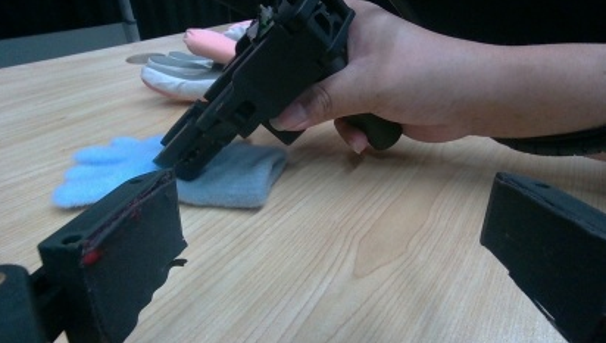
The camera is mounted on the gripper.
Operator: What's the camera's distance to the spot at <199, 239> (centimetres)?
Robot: I'd estimate 16.9 cm.
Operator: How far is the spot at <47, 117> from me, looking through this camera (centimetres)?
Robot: 27.8 cm, roughly.
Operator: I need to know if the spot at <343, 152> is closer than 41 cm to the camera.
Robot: yes
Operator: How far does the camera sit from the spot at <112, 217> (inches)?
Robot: Close to 2.4 in.
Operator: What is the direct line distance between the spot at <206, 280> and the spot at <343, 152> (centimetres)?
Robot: Approximately 13.9 cm.
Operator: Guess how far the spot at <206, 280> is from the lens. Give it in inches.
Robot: Roughly 5.8 in.
